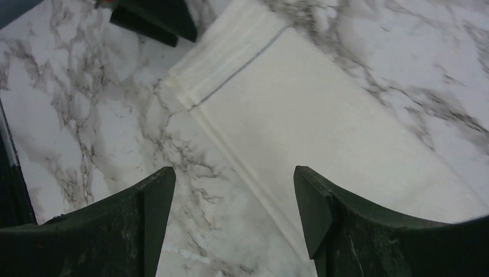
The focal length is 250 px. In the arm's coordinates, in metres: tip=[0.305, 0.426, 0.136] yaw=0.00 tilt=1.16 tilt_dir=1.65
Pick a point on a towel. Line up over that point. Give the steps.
Towel: pixel (284, 112)
Going straight down, the gripper lands at: (258, 188)
Gap right in the picture ≈ 0.030 m
Gap up in the picture ≈ 0.082 m
Picture right, in the arm's axes = (cos(yaw), sin(yaw)) = (cos(0.00), sin(0.00)) = (1.000, 0.000)
Picture up, in the arm's axes = (-sin(yaw), cos(yaw)) = (0.000, 1.000)
Move = gap right * picture right + gap up * picture up = 0.030 * (1.000, 0.000) + 0.082 * (0.000, 1.000) = (0.030, 0.082) m
New position = tip + move = (0.305, 0.426) + (0.030, 0.082) = (0.335, 0.508) m
Length of the move = sqrt(0.030^2 + 0.082^2) = 0.087 m
Lined up to begin with (within 0.02 m)? 0.087 >= 0.02, so no
